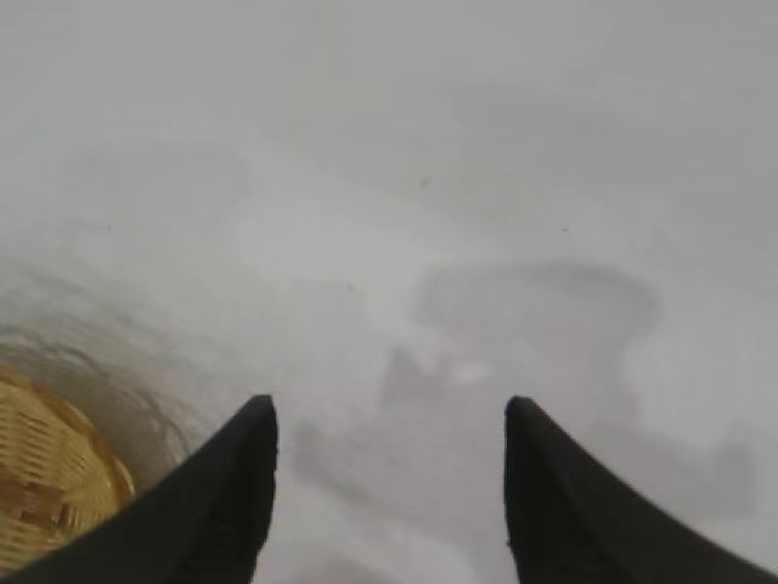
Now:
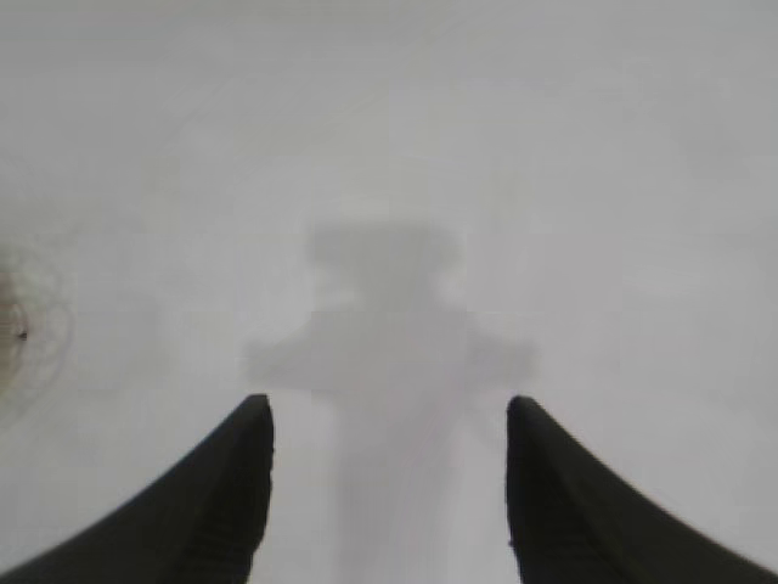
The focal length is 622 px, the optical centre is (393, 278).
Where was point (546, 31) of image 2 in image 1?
out of view
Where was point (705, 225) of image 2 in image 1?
out of view
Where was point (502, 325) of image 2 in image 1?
out of view
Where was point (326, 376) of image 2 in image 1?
out of view
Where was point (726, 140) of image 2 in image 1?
out of view
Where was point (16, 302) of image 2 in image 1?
hidden
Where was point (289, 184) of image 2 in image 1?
hidden
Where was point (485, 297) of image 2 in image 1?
out of view
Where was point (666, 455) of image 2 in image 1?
out of view
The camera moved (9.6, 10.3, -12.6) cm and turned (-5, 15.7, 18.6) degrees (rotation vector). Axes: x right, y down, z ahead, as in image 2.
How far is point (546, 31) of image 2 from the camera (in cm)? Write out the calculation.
In image 1: out of view, so can't triangulate
Estimated depth ≈ 38.7 cm
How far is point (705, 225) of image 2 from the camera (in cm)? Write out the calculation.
In image 1: out of view, so can't triangulate
Estimated depth ≈ 38.9 cm
